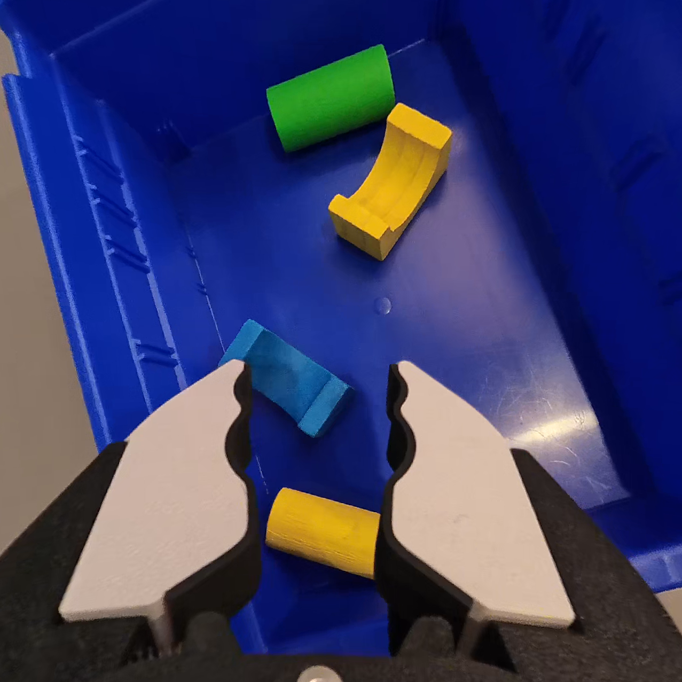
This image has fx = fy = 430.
Q: Is pixel column 519, row 437 less than 10 cm out from the lens? Return a boolean.
A: false
Q: Distance of pixel column 468, row 469 from the lens? Reply in plain English.
A: Pixel column 468, row 469 sits about 8.6 cm away.
Q: Quick one: depth of pixel column 192, row 140? Reply in plain English.
A: That's 26.3 cm.
Q: Compute the depth of pixel column 635, row 5 in camera coordinates. Reply in plain English.
A: Roughly 15.3 cm.
Q: From the camera, how far is pixel column 370, row 248? Reply in plain English.
A: Around 23.0 cm.
